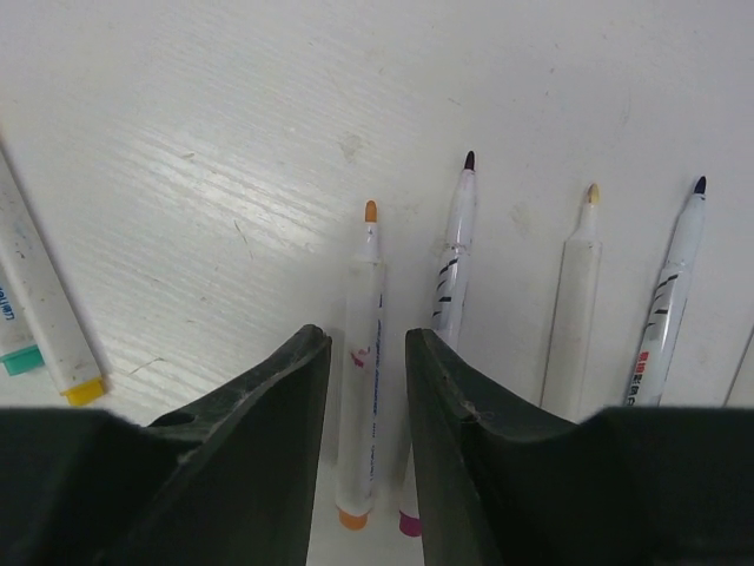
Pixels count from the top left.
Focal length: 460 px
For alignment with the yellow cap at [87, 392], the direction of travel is left.
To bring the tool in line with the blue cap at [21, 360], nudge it left.
